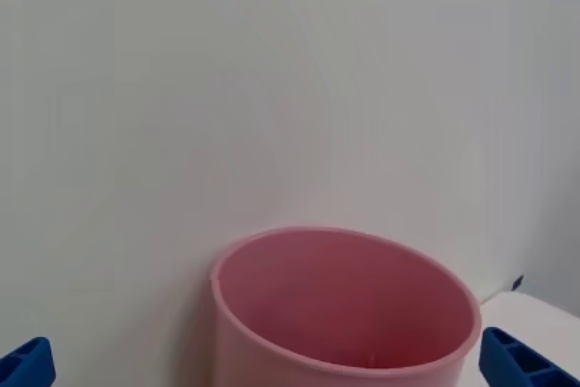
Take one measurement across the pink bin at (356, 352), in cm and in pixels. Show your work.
Physical size ≈ 13.7 cm
Opposite edges: (218, 326), (454, 382)
Size in the image = √((454 − 218)² + (382 − 326)²) = 243 px
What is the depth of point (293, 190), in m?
0.411
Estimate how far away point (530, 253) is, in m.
0.795
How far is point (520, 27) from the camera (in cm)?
55.5
